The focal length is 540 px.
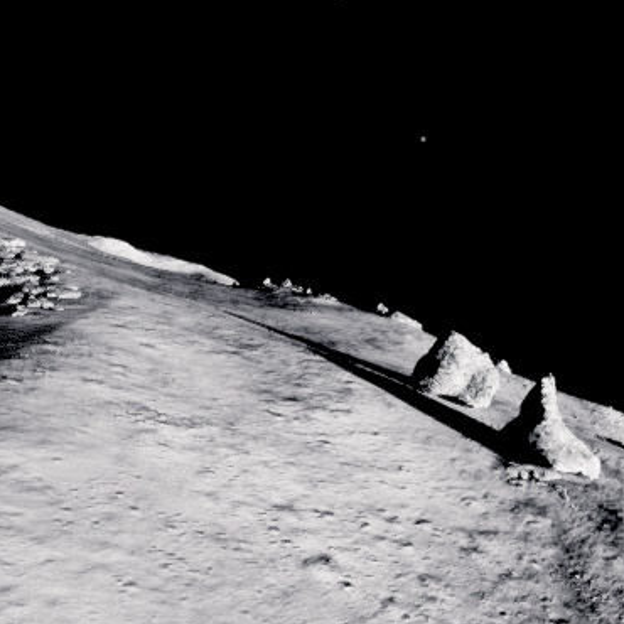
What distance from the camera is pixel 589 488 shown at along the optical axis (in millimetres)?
38039

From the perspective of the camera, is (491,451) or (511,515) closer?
(511,515)

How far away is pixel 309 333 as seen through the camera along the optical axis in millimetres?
73598

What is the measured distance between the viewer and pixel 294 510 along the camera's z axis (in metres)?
22.4

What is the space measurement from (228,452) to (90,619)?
12627 millimetres

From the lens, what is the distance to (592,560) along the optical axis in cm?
2810

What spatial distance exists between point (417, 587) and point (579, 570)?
11.2 metres

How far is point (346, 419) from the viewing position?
35633 millimetres

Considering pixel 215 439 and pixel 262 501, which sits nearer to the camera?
pixel 262 501

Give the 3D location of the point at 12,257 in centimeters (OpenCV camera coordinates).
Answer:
(-2583, -438, 4580)

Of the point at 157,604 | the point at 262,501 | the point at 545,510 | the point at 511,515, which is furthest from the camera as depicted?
the point at 545,510

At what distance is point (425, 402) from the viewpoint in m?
47.4

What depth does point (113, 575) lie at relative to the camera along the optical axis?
542 inches

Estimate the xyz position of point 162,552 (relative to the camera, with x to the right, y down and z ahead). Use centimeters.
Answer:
(-466, 757, 1578)

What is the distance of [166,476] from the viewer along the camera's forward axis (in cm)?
2001

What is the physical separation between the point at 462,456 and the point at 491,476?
238cm

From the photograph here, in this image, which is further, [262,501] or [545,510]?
[545,510]

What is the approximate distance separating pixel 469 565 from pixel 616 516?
16.0 meters

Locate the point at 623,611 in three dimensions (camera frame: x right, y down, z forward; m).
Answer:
(14.30, 13.96, 24.28)

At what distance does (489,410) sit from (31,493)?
156 feet

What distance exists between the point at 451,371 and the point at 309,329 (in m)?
29.7

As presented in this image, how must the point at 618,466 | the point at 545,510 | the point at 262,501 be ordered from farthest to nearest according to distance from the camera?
the point at 618,466, the point at 545,510, the point at 262,501

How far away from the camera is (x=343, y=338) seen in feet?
258
